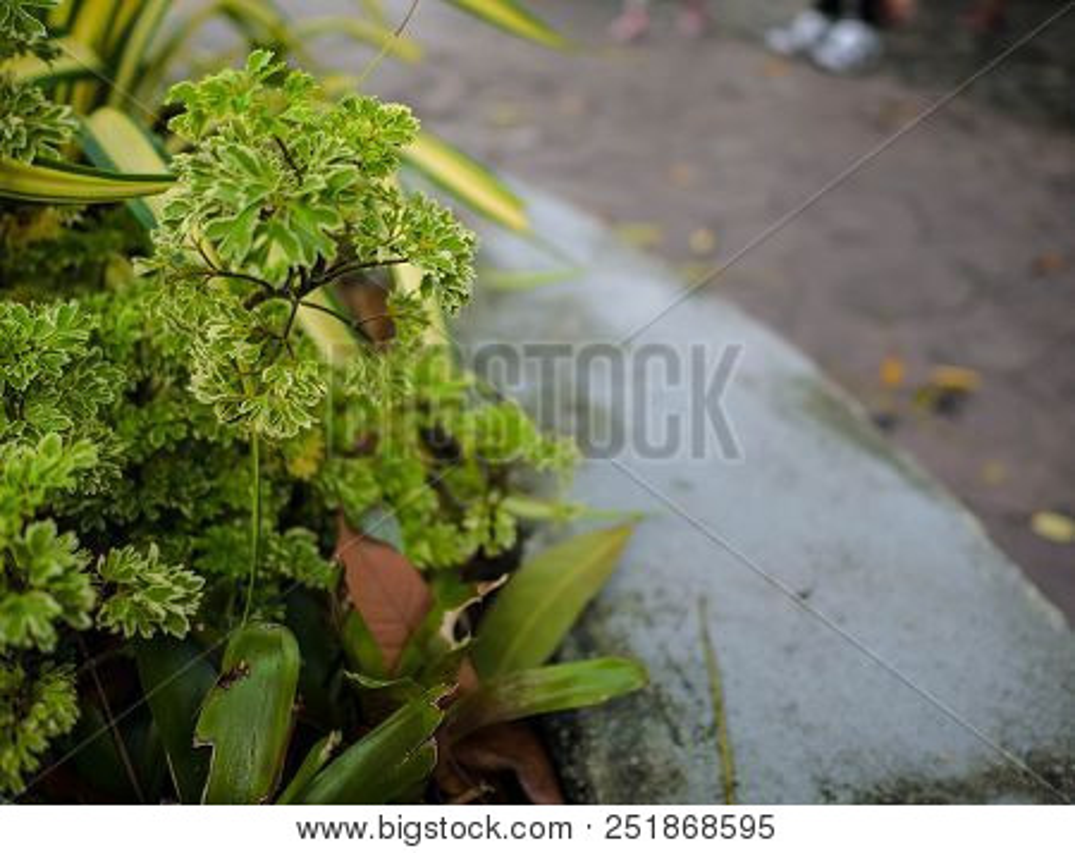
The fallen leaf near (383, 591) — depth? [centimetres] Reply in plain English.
About 87.5 centimetres.
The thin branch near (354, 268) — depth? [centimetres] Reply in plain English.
About 75.6 centimetres.
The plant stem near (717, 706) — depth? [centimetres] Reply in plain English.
About 89.9 centimetres.
